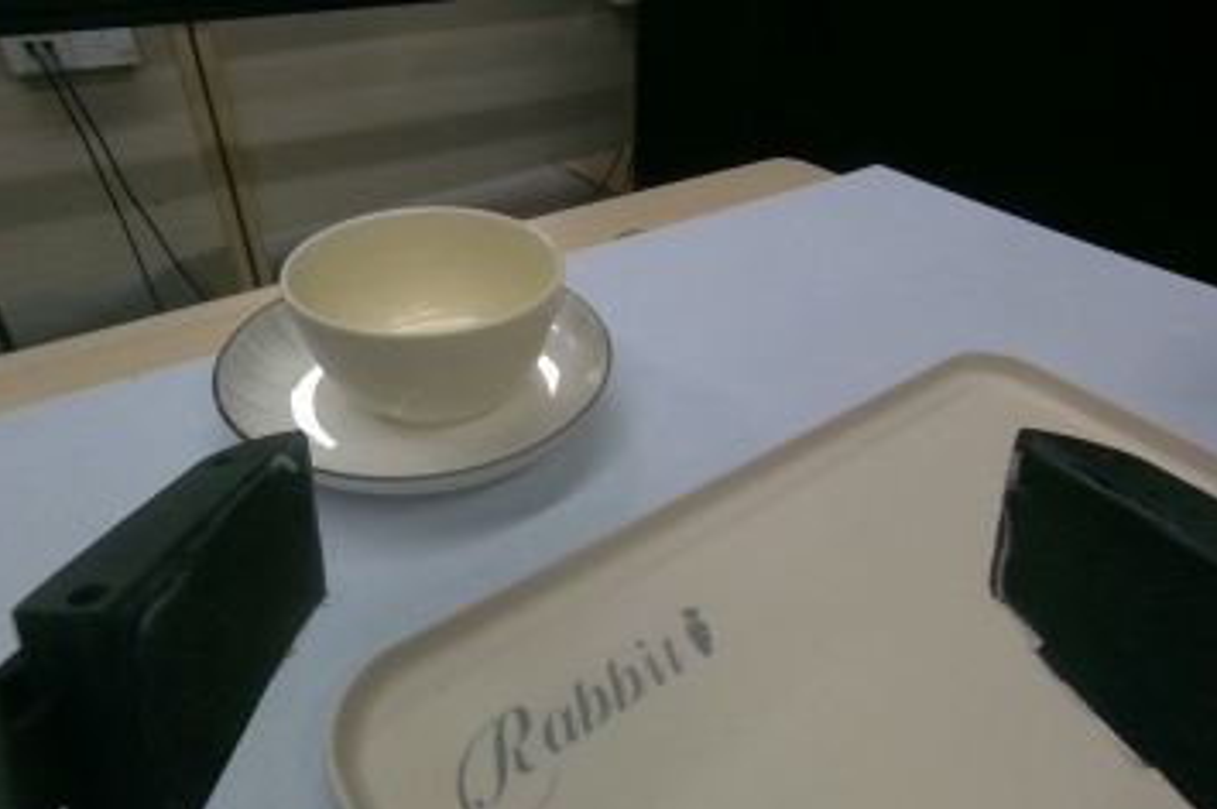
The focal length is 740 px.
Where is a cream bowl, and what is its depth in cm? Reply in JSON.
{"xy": [419, 286], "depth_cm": 38.5}
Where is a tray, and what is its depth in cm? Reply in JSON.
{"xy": [762, 663], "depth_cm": 25.0}
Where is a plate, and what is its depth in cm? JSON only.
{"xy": [378, 454], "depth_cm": 32.4}
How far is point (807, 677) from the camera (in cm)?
24.7
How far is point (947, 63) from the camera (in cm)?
97.6
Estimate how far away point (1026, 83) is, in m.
0.906
